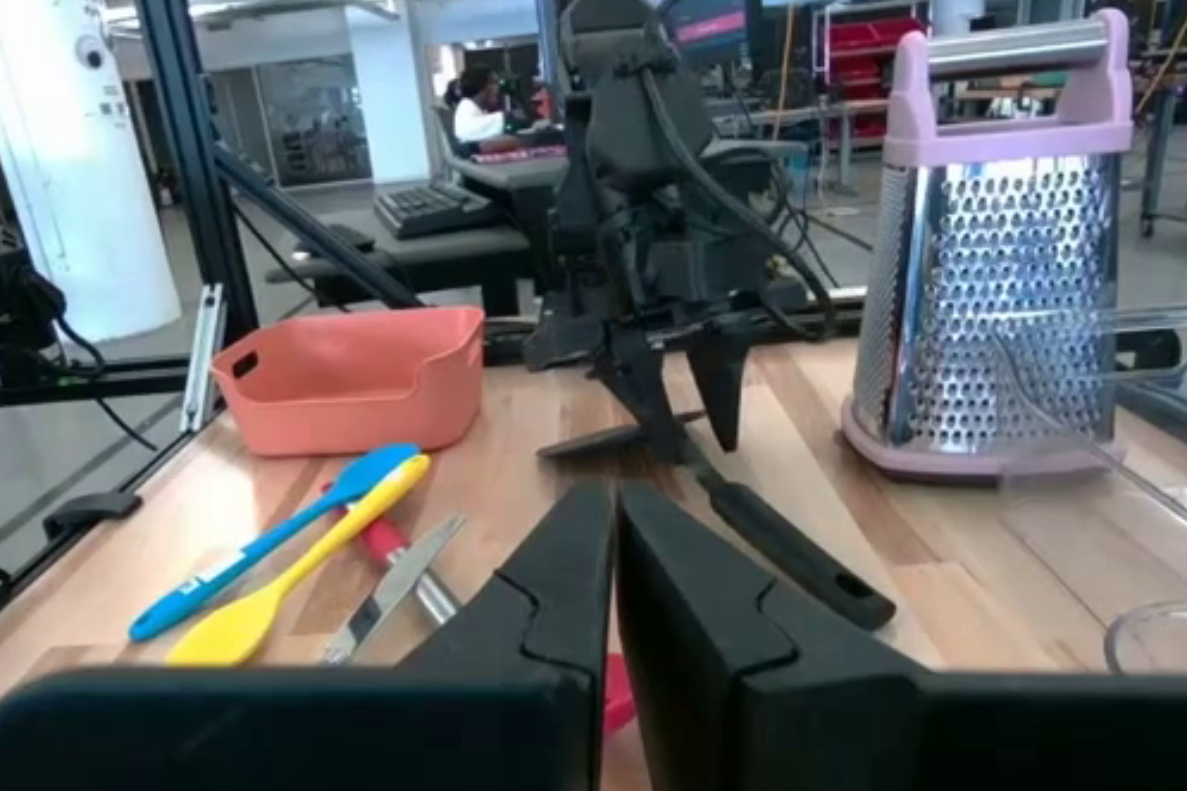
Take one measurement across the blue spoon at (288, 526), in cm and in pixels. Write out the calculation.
True span ≈ 19.7 cm
Edge pixels: (130, 637), (408, 444)
Apparent span = √((408 − 130)² + (637 − 444)²) = 338 px
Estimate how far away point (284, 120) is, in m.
4.608
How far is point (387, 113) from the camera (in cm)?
464.3
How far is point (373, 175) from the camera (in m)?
4.722
